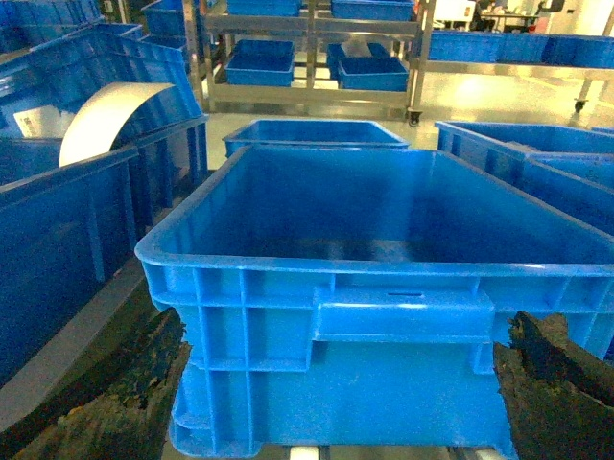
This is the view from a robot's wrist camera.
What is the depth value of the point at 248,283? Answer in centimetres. Approx. 22.3 cm.
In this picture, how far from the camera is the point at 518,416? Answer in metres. Approx. 0.094 m.
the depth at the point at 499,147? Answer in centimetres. Approx. 68.3 cm.
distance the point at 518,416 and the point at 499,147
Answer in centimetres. Approx. 68.1 cm.
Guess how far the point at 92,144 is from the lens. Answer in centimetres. Approx. 53.0 cm.
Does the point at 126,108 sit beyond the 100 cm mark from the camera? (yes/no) No.
